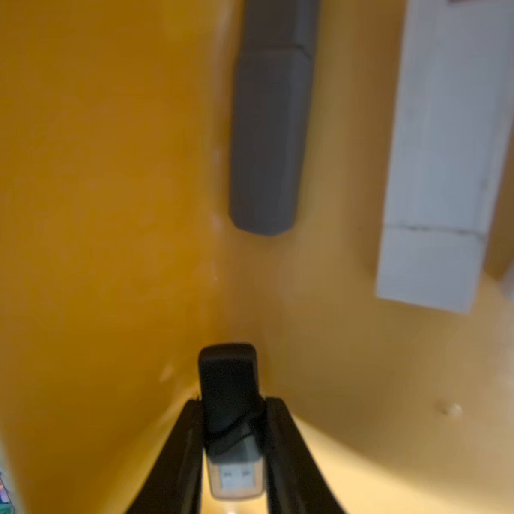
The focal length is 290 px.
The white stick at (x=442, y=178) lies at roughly 5.3 centimetres from the camera.
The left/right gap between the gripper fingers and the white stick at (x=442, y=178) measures 4.0 centimetres right.
